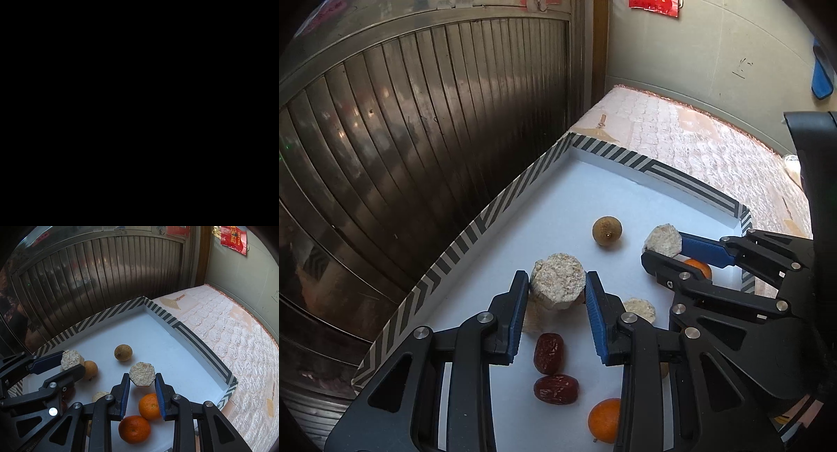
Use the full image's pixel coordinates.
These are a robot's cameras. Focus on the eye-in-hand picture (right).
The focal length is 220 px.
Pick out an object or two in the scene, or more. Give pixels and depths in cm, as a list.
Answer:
- crumbly beige puck (558, 284): 11.4 cm

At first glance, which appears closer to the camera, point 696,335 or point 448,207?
point 696,335

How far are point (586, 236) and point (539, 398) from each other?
5.27 inches

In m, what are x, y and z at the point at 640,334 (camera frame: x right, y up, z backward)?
(0.032, -0.039, -0.067)

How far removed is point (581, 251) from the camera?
0.176 m

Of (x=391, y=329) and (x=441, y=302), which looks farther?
(x=441, y=302)

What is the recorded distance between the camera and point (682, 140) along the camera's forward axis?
0.992ft

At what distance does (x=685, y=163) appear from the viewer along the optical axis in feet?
0.846

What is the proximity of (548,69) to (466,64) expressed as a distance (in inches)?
9.77

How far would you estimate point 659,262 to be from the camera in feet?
0.431

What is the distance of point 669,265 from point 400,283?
30.0 centimetres

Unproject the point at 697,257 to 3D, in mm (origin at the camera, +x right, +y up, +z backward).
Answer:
(110, -24, -138)

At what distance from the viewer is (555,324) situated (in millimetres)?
140

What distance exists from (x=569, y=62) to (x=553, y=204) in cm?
47.0

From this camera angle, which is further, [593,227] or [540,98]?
[540,98]

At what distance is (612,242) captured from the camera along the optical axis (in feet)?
0.549

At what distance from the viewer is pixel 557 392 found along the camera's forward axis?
9.8cm

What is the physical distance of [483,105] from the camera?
0.272m
